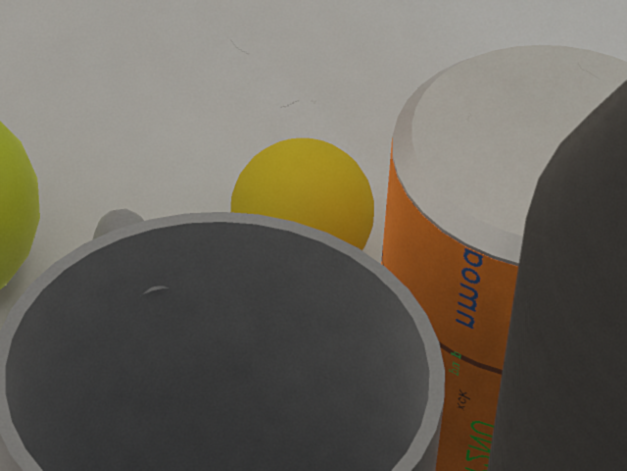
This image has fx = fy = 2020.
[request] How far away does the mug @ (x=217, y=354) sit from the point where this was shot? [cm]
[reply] about 45.3 centimeters
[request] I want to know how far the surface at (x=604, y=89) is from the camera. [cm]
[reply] about 46.0 centimeters
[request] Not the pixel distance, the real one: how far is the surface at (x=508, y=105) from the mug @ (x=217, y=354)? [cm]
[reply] about 8.6 centimeters
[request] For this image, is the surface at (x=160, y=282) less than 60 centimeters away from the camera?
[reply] yes
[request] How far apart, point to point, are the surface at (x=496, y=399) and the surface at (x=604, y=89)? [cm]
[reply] about 7.4 centimeters
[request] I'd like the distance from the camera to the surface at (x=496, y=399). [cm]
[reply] about 45.4 centimeters
